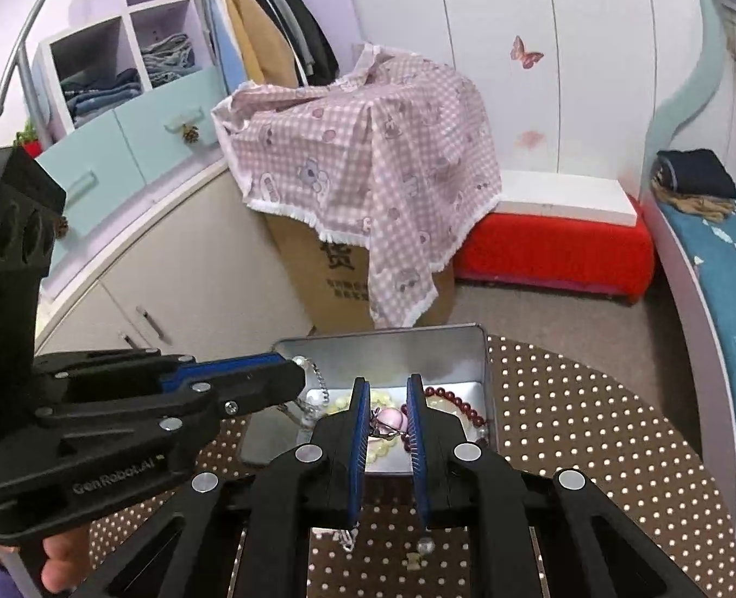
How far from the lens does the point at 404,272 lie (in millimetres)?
744

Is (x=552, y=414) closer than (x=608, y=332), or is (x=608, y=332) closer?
(x=552, y=414)

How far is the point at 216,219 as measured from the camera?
818 millimetres

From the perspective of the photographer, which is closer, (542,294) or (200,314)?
(200,314)

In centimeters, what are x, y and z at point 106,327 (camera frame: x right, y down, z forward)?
(-56.8, 5.5, 56.1)

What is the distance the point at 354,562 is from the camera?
6.46 inches

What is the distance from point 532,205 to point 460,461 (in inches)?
44.88

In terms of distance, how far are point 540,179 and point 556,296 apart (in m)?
0.468

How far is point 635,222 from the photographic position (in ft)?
2.835

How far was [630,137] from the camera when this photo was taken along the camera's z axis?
0.900 metres

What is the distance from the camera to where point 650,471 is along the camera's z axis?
0.144 meters

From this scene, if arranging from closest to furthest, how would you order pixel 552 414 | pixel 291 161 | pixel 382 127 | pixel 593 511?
pixel 593 511 → pixel 552 414 → pixel 382 127 → pixel 291 161

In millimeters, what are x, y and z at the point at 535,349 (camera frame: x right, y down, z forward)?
(137, 41, 249)

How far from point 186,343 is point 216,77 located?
2.589 ft

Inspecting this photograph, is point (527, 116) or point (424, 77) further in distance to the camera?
point (527, 116)

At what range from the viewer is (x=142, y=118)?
2.052 feet

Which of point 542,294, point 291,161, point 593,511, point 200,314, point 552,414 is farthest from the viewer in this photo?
point 542,294

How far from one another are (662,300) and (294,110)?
1.511 m

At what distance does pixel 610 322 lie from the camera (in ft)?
3.358

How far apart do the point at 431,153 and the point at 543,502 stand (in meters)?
0.839

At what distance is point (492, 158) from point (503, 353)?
1.033m

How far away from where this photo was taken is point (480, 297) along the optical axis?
1.289 metres

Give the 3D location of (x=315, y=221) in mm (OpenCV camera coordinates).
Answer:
(-127, -185, 785)
